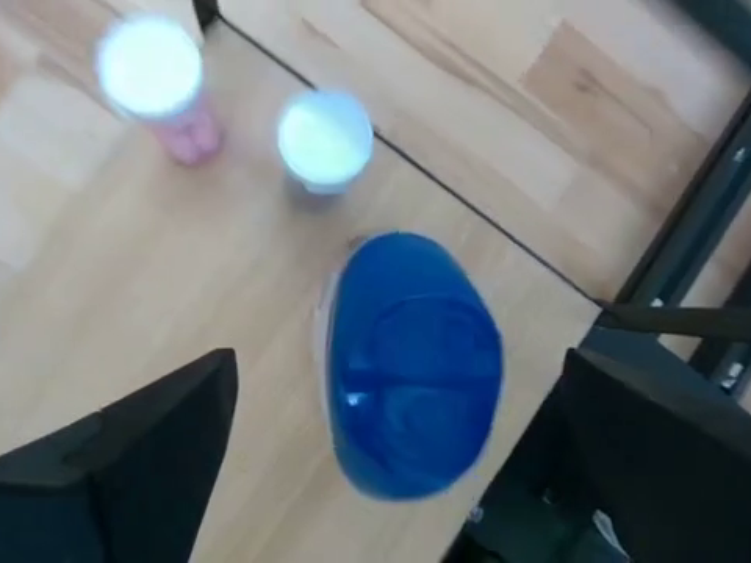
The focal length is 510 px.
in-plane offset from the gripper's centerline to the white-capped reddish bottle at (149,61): 6 cm left / 6 cm up.
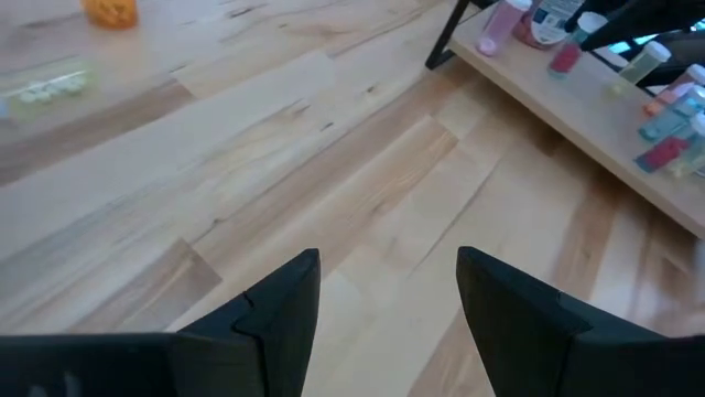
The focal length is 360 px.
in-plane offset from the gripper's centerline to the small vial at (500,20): 14 cm right / 11 cm up.
